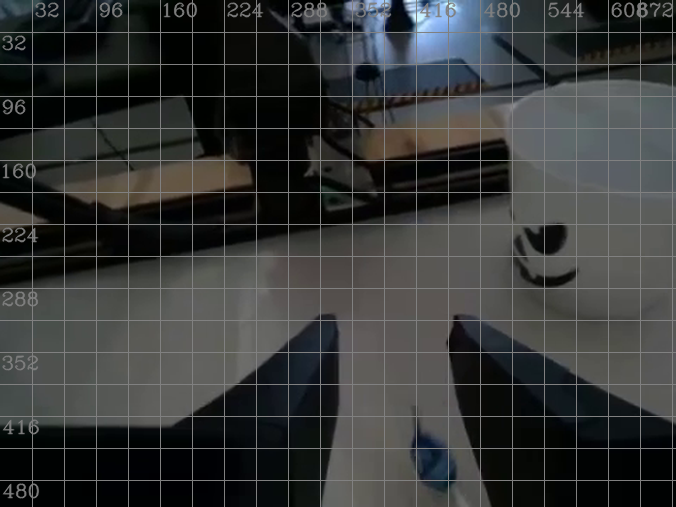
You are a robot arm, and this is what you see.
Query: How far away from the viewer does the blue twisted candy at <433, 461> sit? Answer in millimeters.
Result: 250
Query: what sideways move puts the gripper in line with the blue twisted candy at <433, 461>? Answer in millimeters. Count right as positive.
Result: 31
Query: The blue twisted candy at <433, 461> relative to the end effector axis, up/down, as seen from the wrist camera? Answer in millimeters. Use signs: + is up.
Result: -137
